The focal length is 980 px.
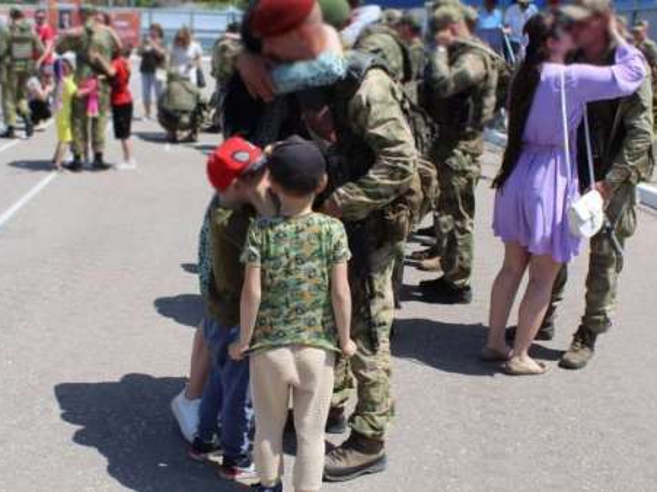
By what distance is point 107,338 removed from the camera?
5.53 m

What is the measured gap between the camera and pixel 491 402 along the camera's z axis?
4715mm

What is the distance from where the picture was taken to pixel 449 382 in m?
5.00

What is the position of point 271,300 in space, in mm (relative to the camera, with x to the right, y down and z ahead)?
(-190, 183, 3271)

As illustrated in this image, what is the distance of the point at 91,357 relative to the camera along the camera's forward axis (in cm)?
520

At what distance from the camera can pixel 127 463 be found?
398 centimetres

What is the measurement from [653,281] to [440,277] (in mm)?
1653

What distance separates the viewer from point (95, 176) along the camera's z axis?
37.1 ft

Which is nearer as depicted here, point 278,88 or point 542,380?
point 278,88

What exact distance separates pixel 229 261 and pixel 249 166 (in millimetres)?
463

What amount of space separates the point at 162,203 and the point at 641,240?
4.64 m

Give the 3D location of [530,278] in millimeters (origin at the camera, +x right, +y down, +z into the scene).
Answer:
(1035, 168, 4961)

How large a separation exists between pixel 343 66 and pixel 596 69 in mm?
1669

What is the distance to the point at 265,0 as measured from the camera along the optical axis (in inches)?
125

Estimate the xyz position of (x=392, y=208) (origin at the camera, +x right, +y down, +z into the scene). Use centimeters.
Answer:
(25, -14, 375)

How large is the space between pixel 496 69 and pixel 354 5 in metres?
1.62

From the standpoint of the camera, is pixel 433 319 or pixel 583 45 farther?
pixel 433 319

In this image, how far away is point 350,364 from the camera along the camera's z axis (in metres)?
3.95

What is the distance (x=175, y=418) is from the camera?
4325 millimetres

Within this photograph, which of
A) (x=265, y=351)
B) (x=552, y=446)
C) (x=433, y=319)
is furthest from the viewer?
(x=433, y=319)

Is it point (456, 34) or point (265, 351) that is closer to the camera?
point (265, 351)

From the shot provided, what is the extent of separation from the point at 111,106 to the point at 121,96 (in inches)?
9.0

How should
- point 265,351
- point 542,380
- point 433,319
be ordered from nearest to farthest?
1. point 265,351
2. point 542,380
3. point 433,319
